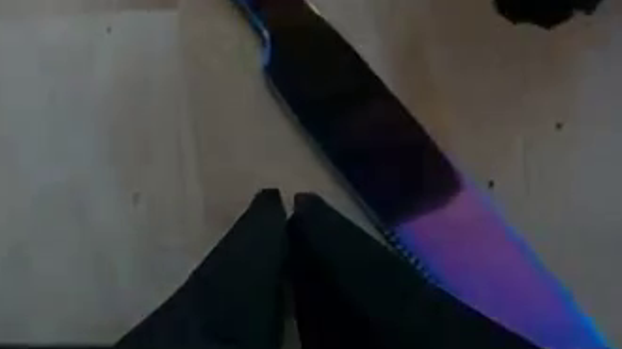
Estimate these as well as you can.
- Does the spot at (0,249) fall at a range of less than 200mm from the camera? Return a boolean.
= True
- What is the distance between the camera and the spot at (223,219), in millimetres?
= 108
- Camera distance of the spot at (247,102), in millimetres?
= 115
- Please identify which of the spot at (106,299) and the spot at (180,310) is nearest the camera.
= spot at (180,310)
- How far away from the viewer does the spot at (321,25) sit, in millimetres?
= 123
